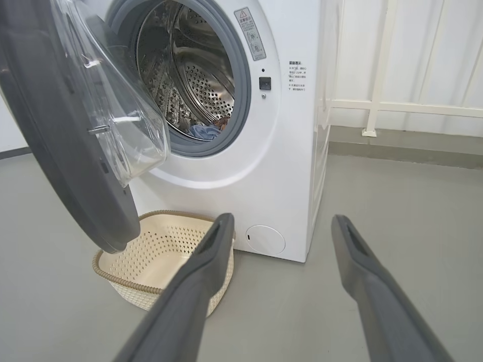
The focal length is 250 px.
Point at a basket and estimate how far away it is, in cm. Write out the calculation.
Pixel: (140, 269)
Endpoints: (116, 290), (176, 212)
Size in the image = √((176 - 116)² + (290 - 212)²) = 98 px
Physical size ≈ 22.5 cm
Depth = focal length × physical size / size in the image = 250 × 22.5 / 98 = 57.4 cm
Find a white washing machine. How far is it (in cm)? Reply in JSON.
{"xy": [168, 94], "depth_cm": 71.0}
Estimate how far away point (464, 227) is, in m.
0.740
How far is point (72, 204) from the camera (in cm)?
24.7
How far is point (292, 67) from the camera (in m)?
0.400
